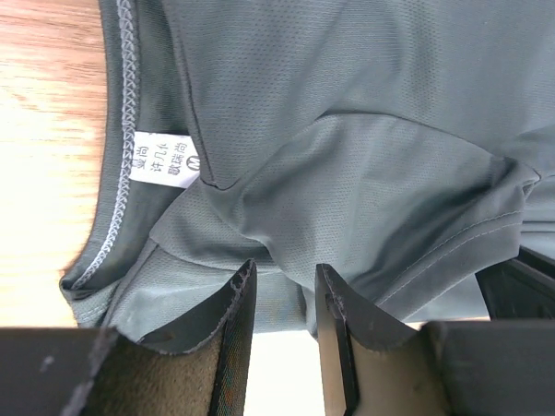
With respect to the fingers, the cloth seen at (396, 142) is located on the right.
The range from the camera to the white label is 147 mm.
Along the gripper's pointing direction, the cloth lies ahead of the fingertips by 56 mm.
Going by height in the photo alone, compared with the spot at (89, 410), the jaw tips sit higher.
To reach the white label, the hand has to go left.
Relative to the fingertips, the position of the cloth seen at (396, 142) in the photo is higher.
